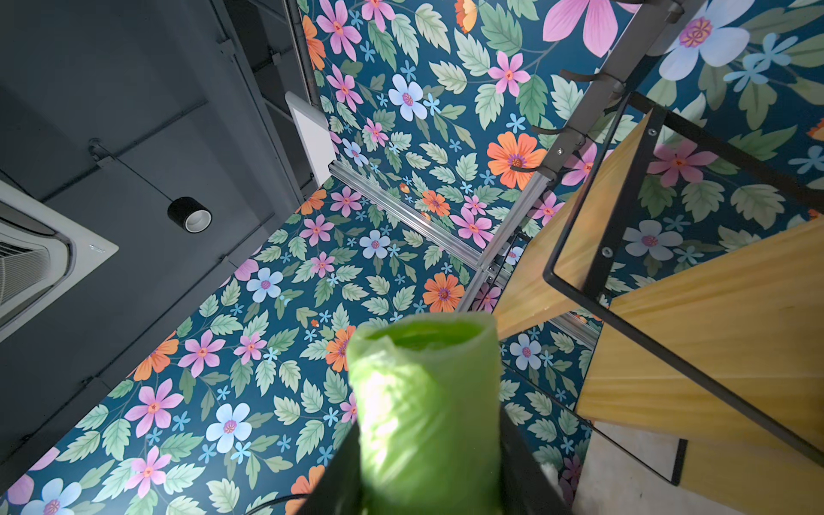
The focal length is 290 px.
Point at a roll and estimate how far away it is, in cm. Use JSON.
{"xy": [424, 392], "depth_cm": 6.4}
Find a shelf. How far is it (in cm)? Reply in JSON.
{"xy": [713, 321], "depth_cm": 29.6}
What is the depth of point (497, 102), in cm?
47.7
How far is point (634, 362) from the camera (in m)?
0.370
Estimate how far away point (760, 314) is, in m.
0.256
